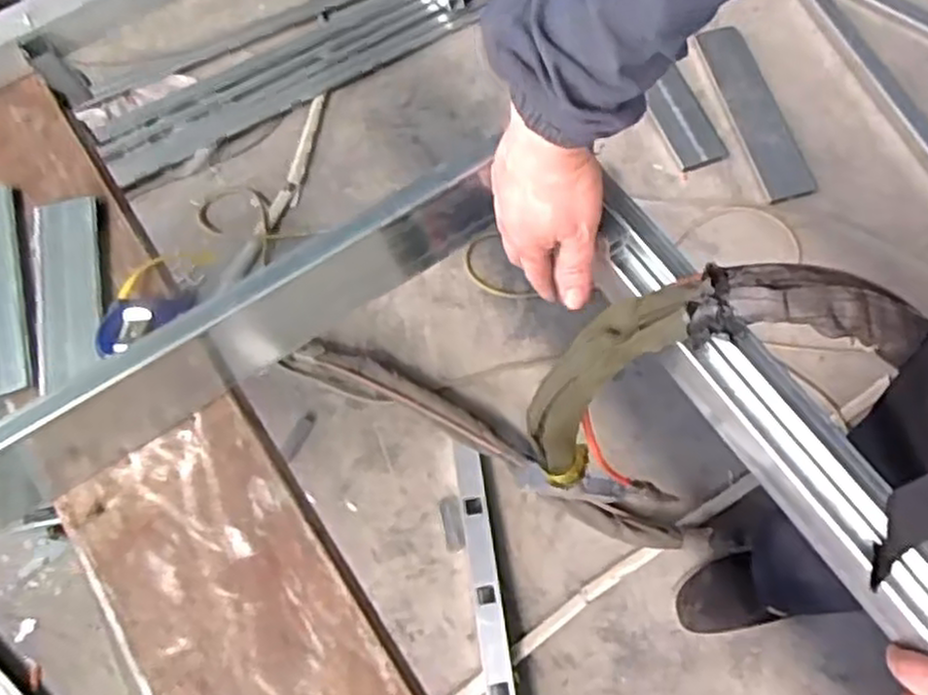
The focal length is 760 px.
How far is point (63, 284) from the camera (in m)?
0.627
